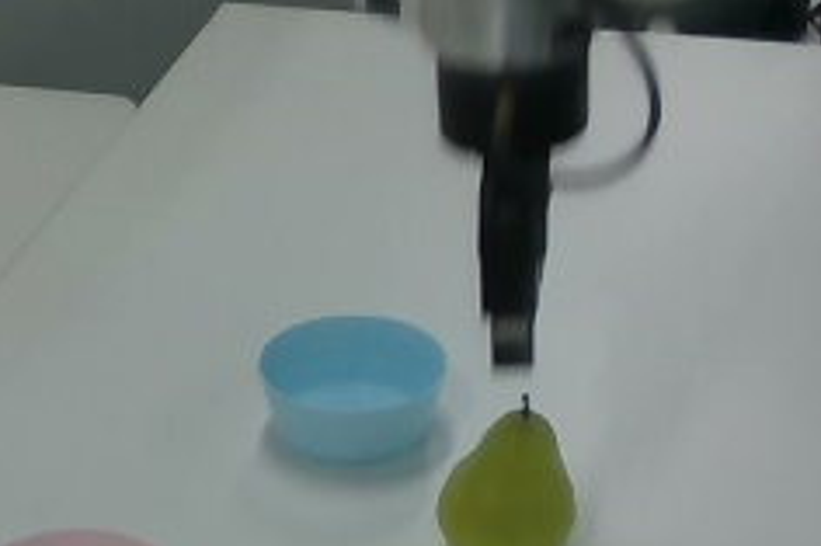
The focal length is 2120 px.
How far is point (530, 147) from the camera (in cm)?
104.5
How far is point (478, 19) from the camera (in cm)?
100.6
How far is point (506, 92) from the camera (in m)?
1.031
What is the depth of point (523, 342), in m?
1.088
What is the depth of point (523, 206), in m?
1.034
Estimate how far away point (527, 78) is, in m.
1.024
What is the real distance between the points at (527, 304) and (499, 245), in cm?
3.3
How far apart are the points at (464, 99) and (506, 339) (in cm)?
12.5
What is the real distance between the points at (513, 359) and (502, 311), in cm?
4.2
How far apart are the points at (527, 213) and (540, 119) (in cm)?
4.8
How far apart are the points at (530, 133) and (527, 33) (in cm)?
5.5
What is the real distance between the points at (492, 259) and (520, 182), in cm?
4.4
